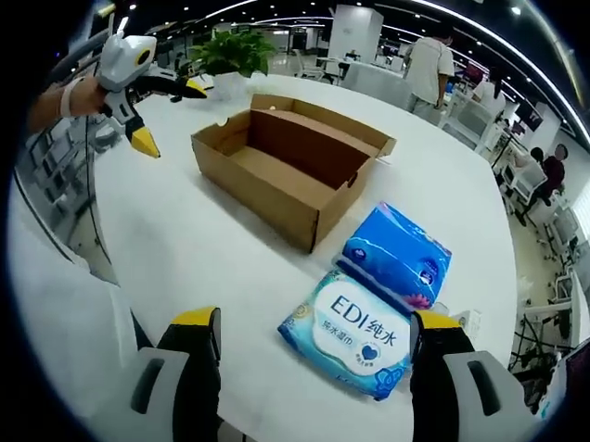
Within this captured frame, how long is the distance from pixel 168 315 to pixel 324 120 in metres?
0.516

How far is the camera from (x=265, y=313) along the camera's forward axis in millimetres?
219

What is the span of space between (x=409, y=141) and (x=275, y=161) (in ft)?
1.491

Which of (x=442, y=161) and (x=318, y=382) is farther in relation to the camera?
(x=442, y=161)

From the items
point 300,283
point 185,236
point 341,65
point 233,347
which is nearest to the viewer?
point 233,347

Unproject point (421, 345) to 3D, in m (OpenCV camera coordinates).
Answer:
(0.058, 0.059, 0.063)

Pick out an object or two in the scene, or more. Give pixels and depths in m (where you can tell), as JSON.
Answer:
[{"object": "blue pack", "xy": [397, 254], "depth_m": 0.203}, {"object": "potted plant", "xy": [235, 50]}, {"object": "EDI pack", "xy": [355, 337], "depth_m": 0.152}, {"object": "box", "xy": [286, 166], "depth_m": 0.388}]

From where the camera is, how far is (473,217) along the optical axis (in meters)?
0.333

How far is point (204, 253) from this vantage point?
0.872 feet

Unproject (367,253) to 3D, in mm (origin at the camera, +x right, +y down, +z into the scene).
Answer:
(83, 37, 211)

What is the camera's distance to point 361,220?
1.030 ft

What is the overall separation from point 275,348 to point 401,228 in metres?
0.216

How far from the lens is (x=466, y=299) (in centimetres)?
21.6

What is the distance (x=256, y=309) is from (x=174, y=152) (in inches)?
18.19

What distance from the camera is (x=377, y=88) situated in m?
0.964

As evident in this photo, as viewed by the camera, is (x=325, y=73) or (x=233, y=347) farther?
(x=325, y=73)

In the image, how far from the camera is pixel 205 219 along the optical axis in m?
0.303

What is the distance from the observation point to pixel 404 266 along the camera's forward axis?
194 millimetres
